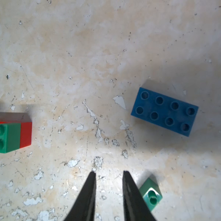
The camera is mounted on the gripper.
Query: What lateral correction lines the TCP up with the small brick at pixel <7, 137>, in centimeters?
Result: Maybe 11.5 cm to the left.
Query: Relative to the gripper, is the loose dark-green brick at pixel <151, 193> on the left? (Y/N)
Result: N
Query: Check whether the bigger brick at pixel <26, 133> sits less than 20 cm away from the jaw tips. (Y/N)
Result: Y
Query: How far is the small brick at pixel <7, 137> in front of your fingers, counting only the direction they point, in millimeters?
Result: 50 mm.
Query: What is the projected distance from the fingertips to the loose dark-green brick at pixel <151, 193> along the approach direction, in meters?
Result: Around 0.019 m forward.
